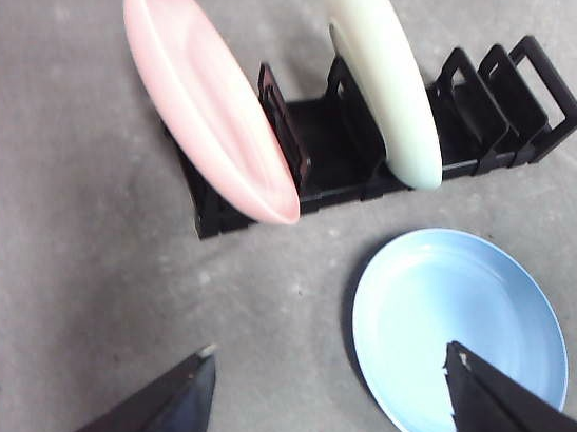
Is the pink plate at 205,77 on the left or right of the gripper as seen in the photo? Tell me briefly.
left

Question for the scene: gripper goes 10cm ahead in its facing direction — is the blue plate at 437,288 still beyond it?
yes

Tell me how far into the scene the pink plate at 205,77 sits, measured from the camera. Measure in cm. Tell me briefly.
I'd estimate 38.4cm.

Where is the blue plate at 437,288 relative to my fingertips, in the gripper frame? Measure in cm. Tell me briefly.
The gripper should go 9.6cm right, 12.3cm down and 29.6cm forward.

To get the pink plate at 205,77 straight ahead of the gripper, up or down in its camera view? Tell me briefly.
Nudge it up.

